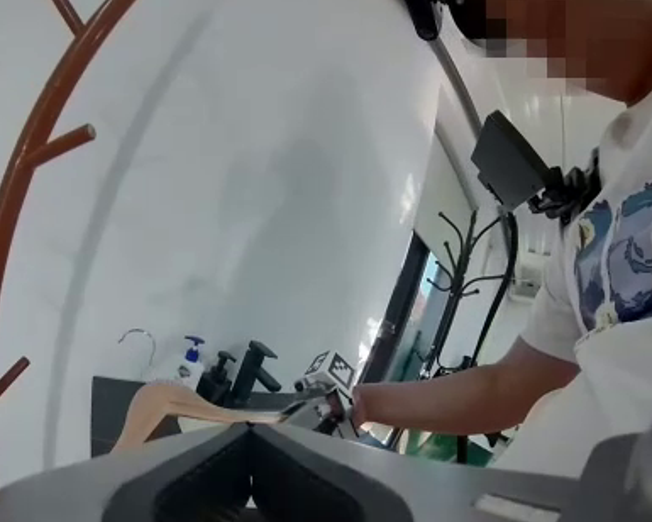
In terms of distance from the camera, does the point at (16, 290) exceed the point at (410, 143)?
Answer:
No
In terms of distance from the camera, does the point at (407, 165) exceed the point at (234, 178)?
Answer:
Yes
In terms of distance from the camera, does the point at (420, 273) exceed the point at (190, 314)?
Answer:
Yes
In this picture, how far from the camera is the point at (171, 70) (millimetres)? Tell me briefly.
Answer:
Estimated at 468 millimetres.
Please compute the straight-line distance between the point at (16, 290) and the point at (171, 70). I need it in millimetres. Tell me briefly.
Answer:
Estimated: 604 millimetres.
